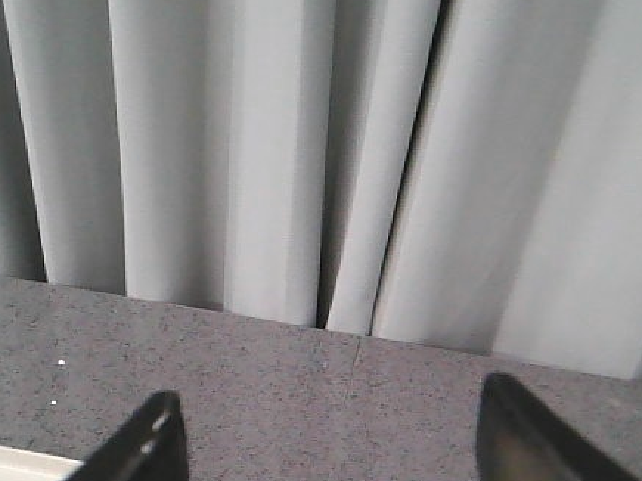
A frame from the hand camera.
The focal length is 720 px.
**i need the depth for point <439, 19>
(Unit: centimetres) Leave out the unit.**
55.2

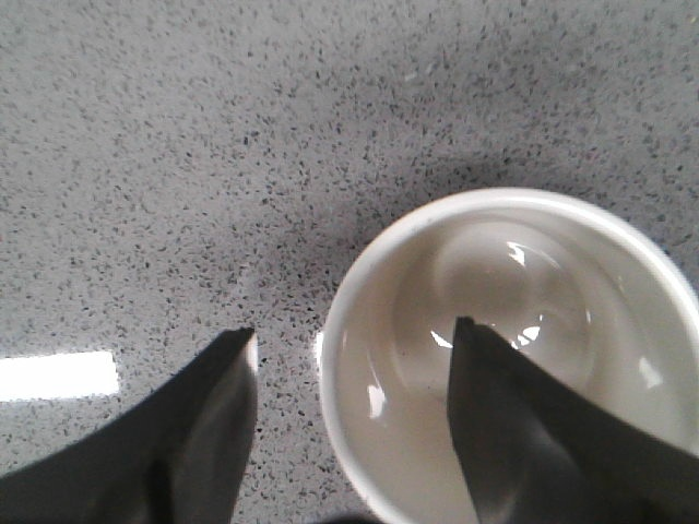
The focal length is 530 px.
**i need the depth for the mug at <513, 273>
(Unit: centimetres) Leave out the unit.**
21.3

